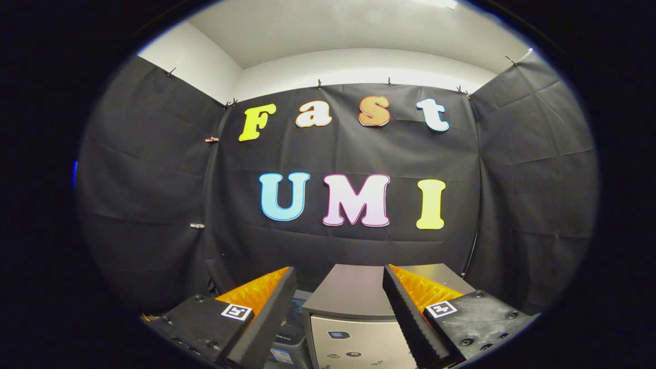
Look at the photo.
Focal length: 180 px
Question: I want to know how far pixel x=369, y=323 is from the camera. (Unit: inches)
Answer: about 9.2 in

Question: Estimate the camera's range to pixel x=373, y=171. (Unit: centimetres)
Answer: about 93.4 cm

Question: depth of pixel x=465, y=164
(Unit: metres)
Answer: about 0.827 m

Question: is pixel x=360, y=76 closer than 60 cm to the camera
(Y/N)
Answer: N

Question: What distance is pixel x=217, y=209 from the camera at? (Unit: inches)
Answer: about 42.6 in

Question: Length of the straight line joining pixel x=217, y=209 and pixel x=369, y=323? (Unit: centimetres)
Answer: about 120.7 cm

